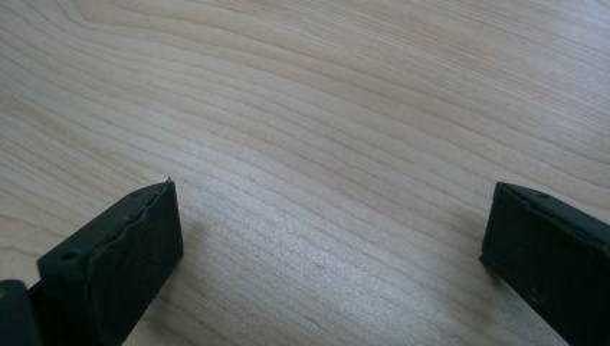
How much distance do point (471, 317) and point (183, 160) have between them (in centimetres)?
10.2

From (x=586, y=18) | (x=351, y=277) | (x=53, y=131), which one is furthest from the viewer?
(x=586, y=18)

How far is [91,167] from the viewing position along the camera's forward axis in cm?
10.9

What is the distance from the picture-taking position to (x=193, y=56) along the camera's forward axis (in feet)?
0.434

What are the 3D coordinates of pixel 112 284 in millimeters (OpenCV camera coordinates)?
(-35, 20, 57)

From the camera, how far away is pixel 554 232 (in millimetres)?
62

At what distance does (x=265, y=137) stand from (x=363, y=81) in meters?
0.046

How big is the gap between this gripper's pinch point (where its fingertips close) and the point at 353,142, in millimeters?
20

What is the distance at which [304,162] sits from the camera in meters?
0.109

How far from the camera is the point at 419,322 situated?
8.6 centimetres

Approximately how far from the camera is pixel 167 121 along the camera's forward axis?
0.117m

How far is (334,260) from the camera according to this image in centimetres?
9.4

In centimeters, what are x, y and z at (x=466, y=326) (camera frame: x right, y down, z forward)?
(4.5, 4.2, 8.6)

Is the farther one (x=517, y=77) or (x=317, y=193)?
(x=517, y=77)

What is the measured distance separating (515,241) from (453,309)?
0.028 metres

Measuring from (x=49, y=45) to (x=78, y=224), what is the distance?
0.090m

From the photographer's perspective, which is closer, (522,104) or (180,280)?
(180,280)

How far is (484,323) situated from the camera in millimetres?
86

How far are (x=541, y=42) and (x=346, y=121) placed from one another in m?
0.097

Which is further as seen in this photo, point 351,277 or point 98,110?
point 98,110

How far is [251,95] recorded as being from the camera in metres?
0.123

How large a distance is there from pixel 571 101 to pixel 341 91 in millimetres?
89

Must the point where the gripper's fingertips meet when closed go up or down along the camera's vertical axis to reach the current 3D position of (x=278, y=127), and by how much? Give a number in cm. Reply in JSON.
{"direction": "up", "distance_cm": 2.3}

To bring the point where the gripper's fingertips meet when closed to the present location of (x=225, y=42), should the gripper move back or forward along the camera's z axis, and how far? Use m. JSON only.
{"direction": "forward", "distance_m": 0.024}

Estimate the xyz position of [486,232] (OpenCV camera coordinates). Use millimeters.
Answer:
(51, 17, 87)

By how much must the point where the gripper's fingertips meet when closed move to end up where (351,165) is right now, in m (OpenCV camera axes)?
(0.008, -0.009, -0.004)

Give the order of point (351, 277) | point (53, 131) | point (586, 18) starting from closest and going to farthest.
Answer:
point (351, 277) < point (53, 131) < point (586, 18)
